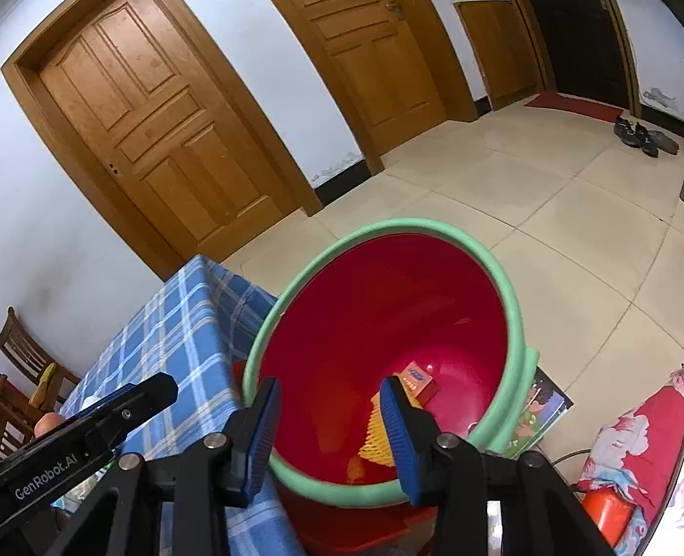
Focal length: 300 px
[request] distance camera pixel (99, 171)
[millimetres] Roughly is fine.
[reply] 1175
[request] How far is pixel (516, 175) from where the picture was taken, in millimetres? Roughly is fine.
[reply] 1171
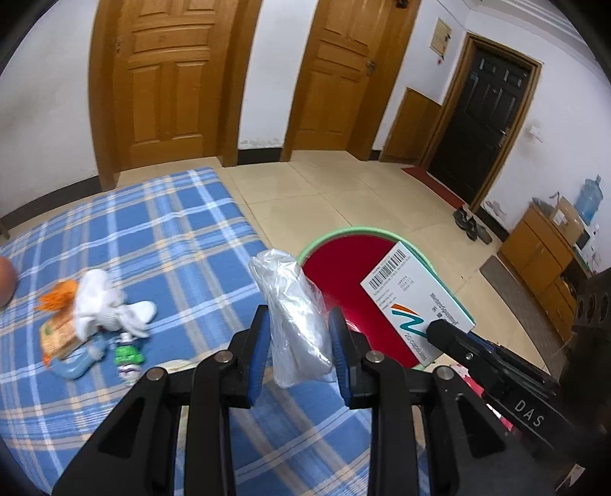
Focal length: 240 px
[request] distance camera pixel (126, 326)
[millimetres] Roughly is fine.
[reply] 150
[request] How far is pixel (445, 217) from where the picture was taken, in millimetres? Roughly is fine.
[reply] 1774
